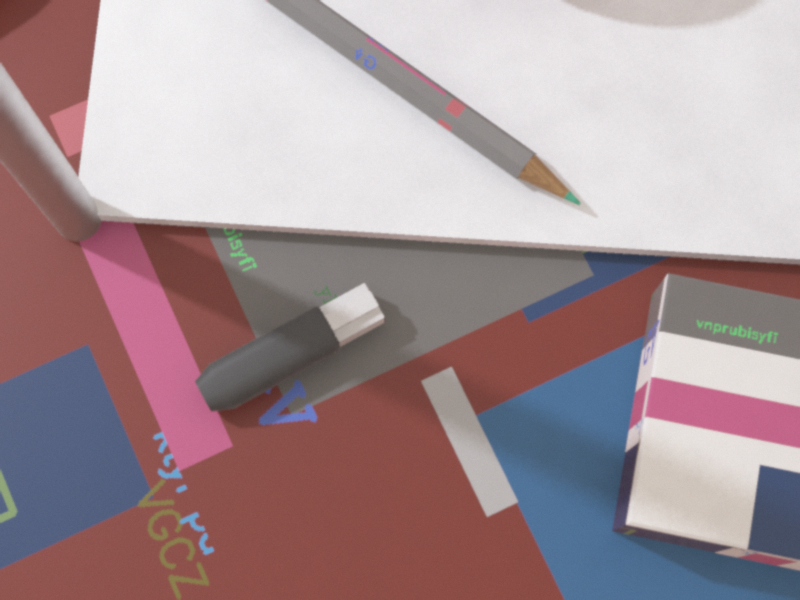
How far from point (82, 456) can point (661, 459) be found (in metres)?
0.162

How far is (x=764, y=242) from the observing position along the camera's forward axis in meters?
0.396

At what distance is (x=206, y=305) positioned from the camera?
15.64 inches

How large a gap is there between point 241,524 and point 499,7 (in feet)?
0.564

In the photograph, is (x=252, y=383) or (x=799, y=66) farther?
(x=799, y=66)

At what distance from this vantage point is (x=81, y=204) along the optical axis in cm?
37.9

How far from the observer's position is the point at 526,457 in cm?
38.7

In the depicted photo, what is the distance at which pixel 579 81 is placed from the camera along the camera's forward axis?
16.04 inches

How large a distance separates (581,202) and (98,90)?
14.7 cm

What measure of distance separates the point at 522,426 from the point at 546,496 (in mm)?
21

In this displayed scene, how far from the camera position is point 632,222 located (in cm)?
39.7

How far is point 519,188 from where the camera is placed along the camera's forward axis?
0.399 m

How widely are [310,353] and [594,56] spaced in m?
0.125

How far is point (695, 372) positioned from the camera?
1.204ft

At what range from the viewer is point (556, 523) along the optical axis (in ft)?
1.256

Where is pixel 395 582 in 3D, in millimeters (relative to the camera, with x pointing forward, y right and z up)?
(379, -1, -79)

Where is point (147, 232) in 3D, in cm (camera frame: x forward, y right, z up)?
(40.3, -7.5, 2.0)

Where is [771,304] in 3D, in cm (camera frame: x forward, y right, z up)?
(37.2, 10.1, -0.1)

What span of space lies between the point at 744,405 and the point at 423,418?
0.089 metres

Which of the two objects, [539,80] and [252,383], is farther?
[539,80]
